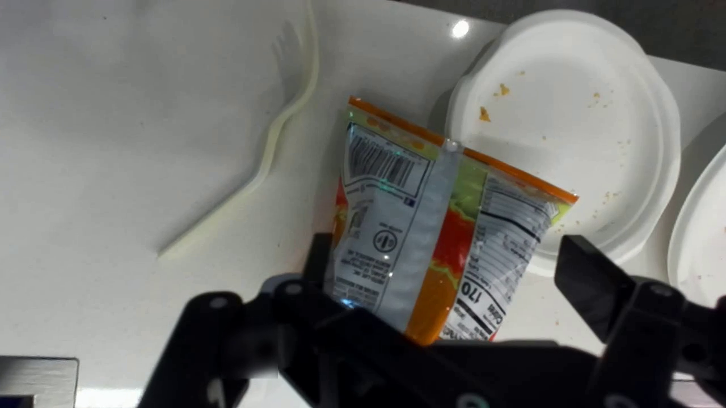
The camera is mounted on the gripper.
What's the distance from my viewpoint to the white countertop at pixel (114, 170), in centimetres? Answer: ~20.1 cm
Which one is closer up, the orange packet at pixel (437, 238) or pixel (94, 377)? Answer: the orange packet at pixel (437, 238)
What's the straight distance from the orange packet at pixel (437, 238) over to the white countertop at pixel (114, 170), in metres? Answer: ~0.157 m
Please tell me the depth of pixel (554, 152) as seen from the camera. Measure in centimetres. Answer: ~24.6 cm
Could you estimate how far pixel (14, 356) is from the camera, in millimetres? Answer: ~194 mm
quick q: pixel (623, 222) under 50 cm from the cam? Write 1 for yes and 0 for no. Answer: 1
